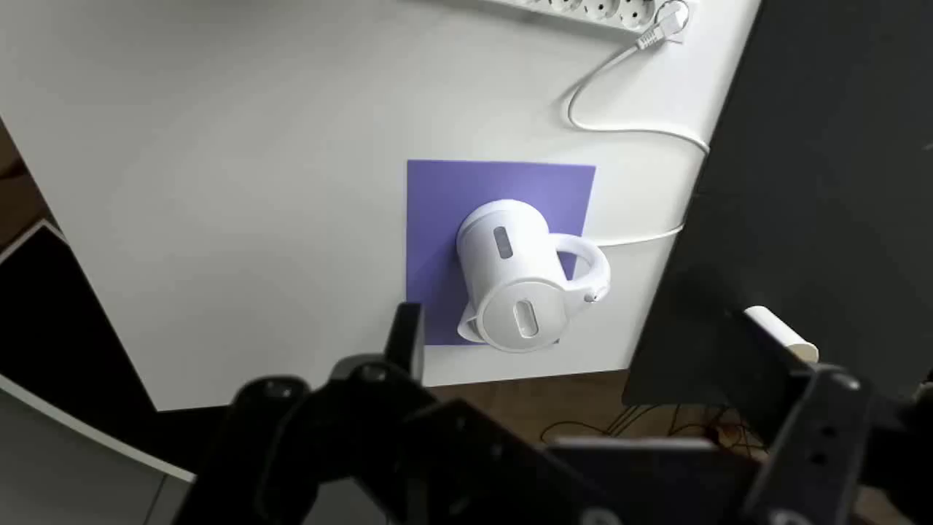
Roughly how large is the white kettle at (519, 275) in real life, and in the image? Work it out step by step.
True span ≈ 19.3 cm
Edges: (464, 275), (609, 275)
Span in pixels = 609 - 464 = 145 px
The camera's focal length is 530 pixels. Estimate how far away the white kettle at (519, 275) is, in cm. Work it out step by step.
Depth = focal length * true span / span in pixels = 530 * 19.3 / 145 = 70.5 cm
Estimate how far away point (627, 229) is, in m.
0.803
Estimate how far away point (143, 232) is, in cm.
72.2
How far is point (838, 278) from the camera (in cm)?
89.3
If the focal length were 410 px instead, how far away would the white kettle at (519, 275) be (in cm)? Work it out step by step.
Depth = focal length * true span / span in pixels = 410 * 19.3 / 145 = 54.6 cm
